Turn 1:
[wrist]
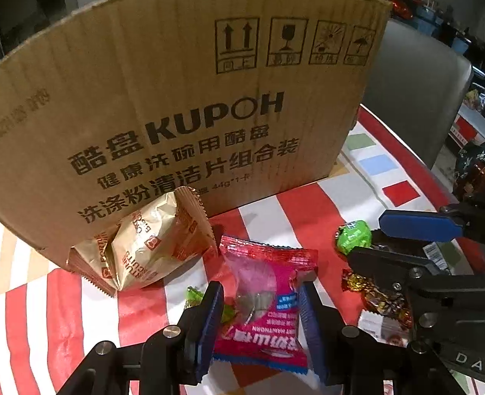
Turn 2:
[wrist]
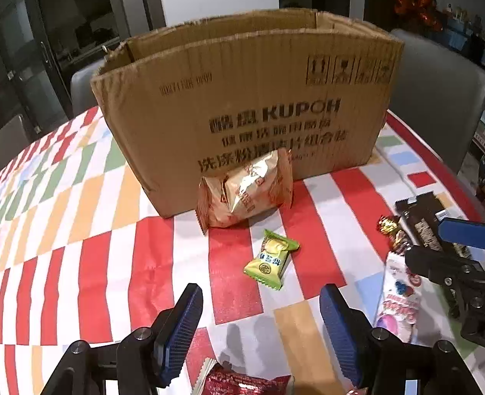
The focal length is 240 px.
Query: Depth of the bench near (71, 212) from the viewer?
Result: about 25.6 cm
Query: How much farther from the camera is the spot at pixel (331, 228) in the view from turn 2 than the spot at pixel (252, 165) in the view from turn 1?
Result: 5.4 cm
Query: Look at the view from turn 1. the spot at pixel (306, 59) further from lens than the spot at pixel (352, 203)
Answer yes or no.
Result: no
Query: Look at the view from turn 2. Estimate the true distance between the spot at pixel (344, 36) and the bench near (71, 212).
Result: about 34.4 cm
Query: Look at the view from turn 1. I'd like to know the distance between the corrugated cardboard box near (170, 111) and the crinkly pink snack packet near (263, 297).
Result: about 9.5 cm
